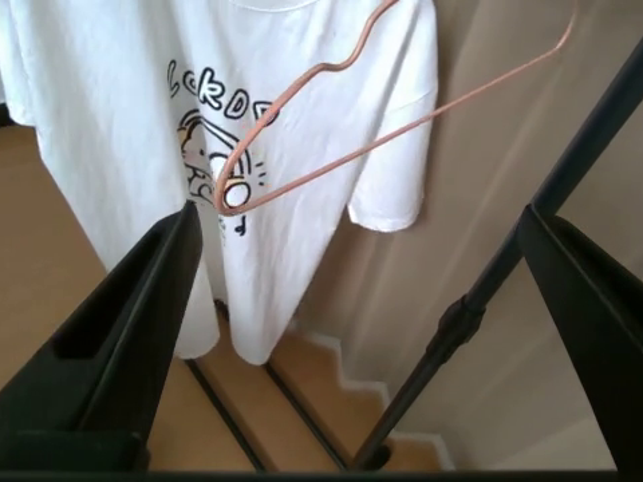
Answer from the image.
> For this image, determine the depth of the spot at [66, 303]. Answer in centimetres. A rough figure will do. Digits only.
122
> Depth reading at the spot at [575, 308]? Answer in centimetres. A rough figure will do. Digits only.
12
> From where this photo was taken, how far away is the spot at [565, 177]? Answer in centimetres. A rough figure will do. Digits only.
29
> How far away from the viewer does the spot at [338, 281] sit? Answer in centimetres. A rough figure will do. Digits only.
113
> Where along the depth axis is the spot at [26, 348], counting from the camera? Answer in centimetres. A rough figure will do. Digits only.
111
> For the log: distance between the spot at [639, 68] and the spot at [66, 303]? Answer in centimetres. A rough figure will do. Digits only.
136
